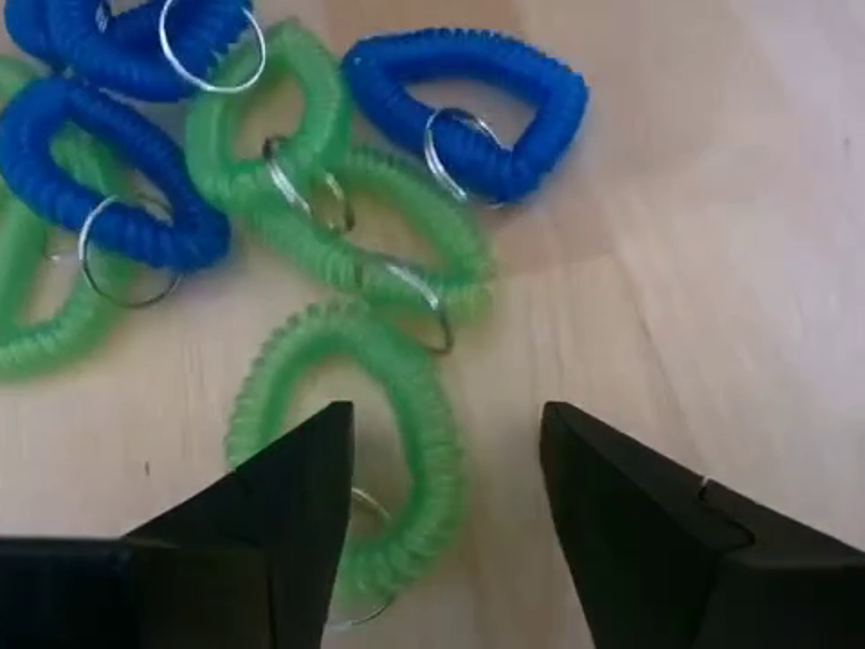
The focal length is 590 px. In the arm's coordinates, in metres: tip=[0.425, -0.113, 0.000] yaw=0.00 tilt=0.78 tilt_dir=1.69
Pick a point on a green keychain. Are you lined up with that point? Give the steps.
Green keychain: at (433, 451)
Where the gripper would land, going straight down: (439, 432)
Error right in the picture: about -0.001 m
Error up in the picture: about -0.005 m
Picture right, in the arm's axes = (cos(yaw), sin(yaw)) = (cos(0.00), sin(0.00)) = (1.000, 0.000)
Picture up, in the arm's axes = (-sin(yaw), cos(yaw)) = (0.000, 1.000)
Move = error right * picture right + error up * picture up = -0.001 * (1.000, 0.000) + (-0.005) * (0.000, 1.000) = (-0.001, -0.005) m
Target = tip + move = (0.425, -0.113) + (-0.001, -0.005) = (0.424, -0.118) m
Length of the move = sqrt((-0.001)^2 + (-0.005)^2) = 0.005 m
Lined up (within 0.02 m)? 0.005 < 0.02, so yes
